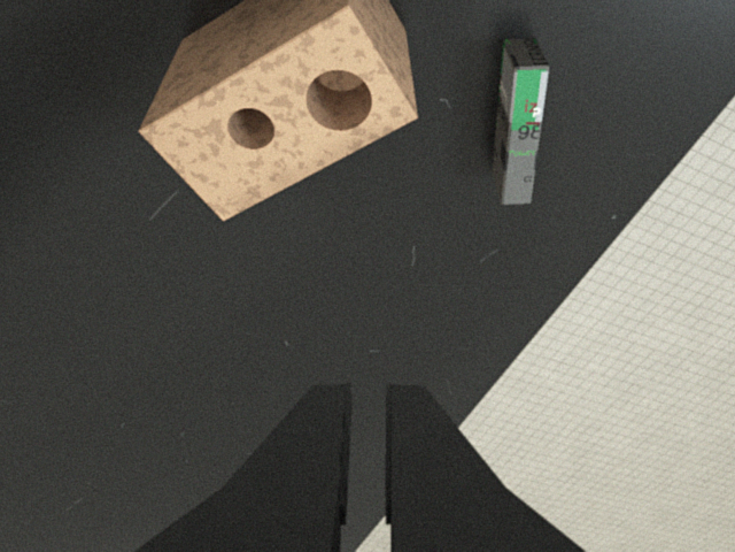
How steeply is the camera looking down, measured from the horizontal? Around 49 deg
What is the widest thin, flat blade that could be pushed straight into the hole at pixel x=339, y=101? Around 1.7 cm
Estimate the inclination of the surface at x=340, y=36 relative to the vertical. Around 90 deg
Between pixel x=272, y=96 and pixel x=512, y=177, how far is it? Around 9.9 cm
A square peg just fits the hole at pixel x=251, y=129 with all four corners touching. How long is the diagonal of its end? Around 1.2 cm
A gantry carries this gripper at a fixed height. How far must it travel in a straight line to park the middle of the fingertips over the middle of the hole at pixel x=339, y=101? Around 1.7 cm
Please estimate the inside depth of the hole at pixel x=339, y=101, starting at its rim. Around 2.4 cm
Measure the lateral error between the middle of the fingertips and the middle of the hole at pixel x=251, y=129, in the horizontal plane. Around 3.1 cm
